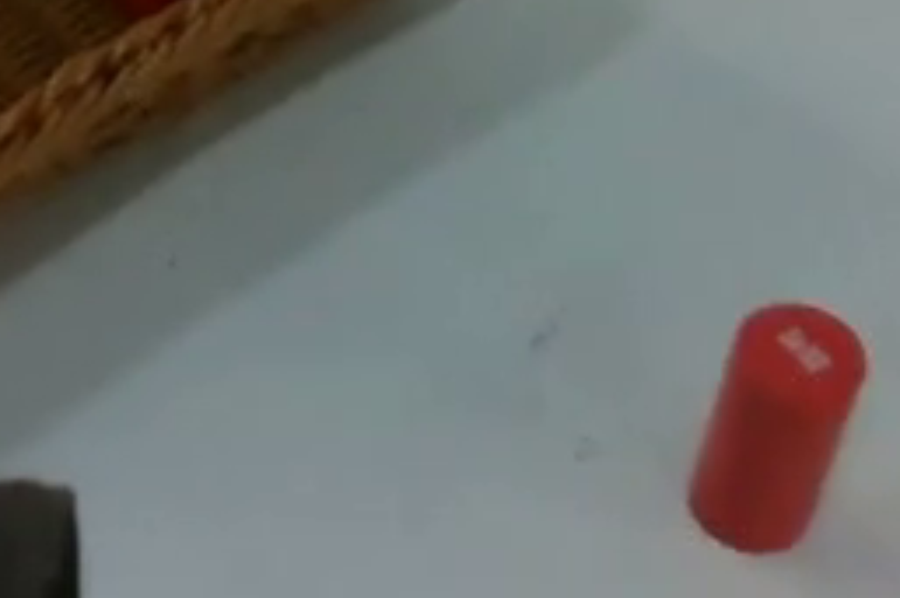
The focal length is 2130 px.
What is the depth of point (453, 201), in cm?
59.9
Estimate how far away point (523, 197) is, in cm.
59.9
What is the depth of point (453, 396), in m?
0.55
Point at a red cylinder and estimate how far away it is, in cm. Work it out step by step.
Pixel: (793, 375)
Endpoints: (717, 406), (835, 449)
Size in the image = sqrt((835 - 717)**2 + (449 - 406)**2) = 126 px
Real size ~ 2.7 cm
Distance from the camera = focal length * real size / size in the image = 2130 * 2.7 / 126 = 45.6 cm
